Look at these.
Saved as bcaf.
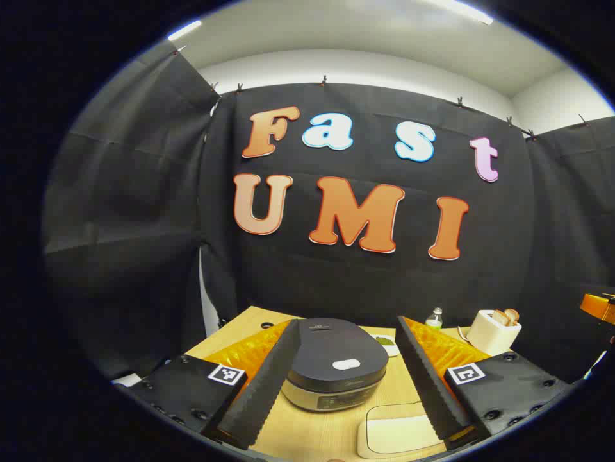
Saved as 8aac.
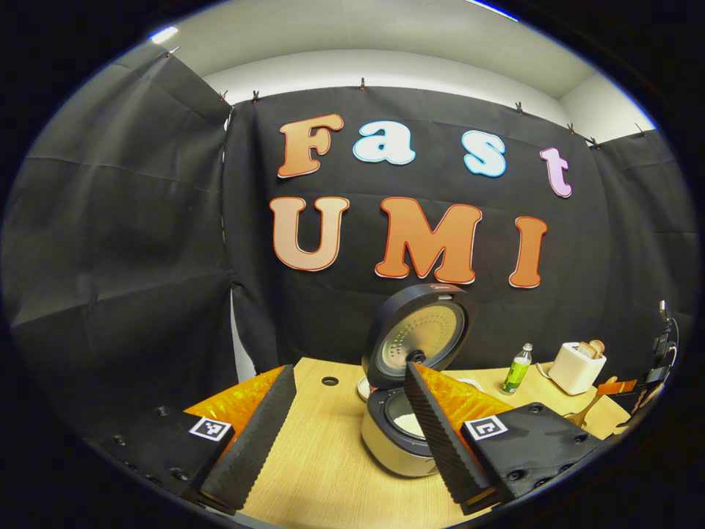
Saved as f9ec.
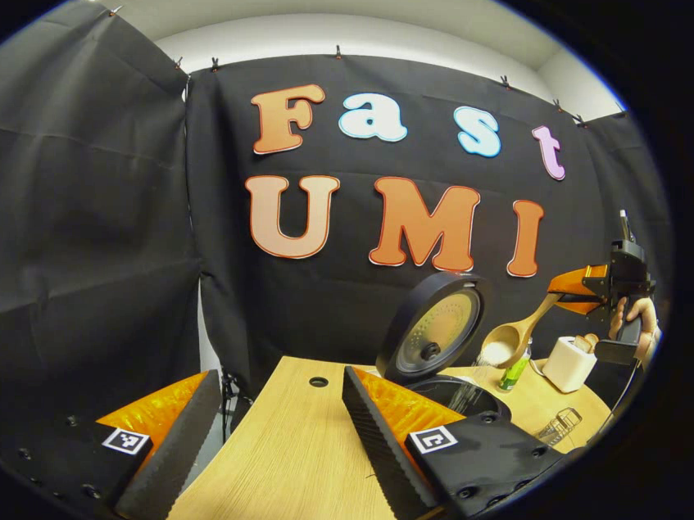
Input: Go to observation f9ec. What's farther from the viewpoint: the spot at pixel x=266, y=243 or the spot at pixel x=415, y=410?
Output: The spot at pixel x=266, y=243 is the farther one.
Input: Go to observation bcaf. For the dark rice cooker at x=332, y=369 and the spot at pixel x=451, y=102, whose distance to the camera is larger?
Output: The spot at pixel x=451, y=102.
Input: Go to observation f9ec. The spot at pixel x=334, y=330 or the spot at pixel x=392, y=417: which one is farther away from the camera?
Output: That's the spot at pixel x=334, y=330.
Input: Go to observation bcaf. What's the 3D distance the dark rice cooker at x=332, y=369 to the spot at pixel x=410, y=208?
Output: 0.756 m or so.
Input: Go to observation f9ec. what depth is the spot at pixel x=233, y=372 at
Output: 1.026 m.
